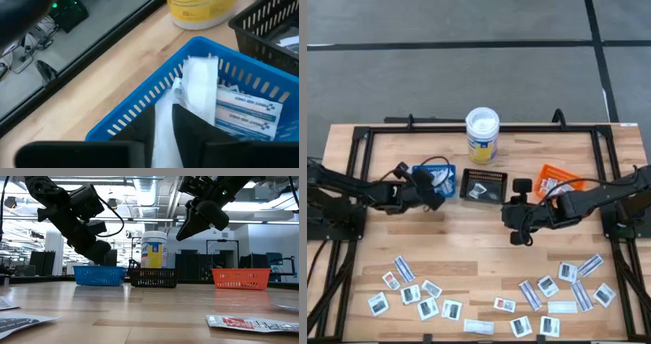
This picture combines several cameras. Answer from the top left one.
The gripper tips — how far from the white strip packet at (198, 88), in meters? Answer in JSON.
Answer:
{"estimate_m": 0.050}
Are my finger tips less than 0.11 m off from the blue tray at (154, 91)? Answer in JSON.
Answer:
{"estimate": true}
